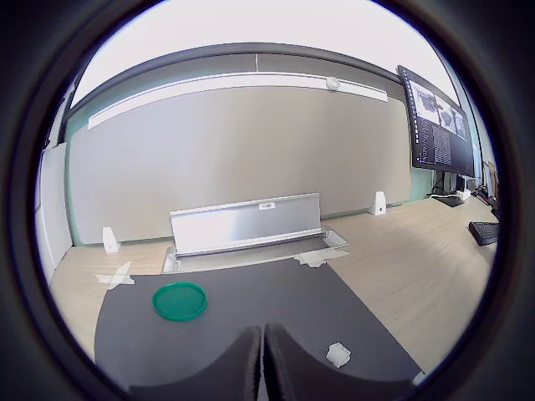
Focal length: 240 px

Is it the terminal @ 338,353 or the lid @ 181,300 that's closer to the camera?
terminal
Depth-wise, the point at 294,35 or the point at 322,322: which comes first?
point at 322,322
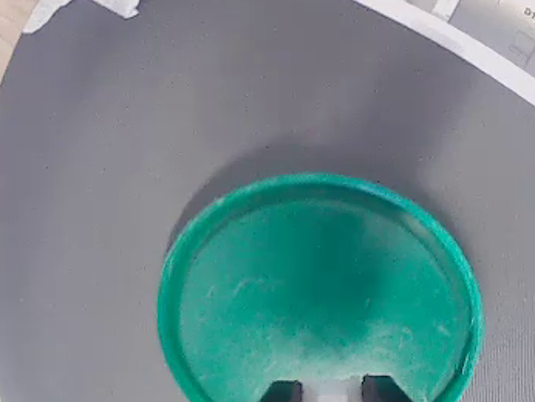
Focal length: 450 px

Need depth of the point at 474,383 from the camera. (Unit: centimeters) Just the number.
10.1
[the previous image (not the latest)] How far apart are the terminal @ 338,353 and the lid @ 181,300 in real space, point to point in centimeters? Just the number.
22.4
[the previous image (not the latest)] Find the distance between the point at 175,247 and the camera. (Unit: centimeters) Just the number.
45.5
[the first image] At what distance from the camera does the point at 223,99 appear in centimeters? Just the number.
40.5
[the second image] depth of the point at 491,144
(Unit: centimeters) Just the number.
9.8
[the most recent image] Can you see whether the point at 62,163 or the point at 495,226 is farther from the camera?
point at 62,163
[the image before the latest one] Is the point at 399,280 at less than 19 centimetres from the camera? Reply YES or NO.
NO
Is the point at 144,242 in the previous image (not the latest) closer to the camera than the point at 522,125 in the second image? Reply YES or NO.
NO
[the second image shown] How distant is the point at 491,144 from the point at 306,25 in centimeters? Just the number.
5.6
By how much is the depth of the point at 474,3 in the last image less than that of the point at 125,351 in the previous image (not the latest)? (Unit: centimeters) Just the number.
4.2
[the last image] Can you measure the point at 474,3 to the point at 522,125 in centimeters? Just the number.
4.3
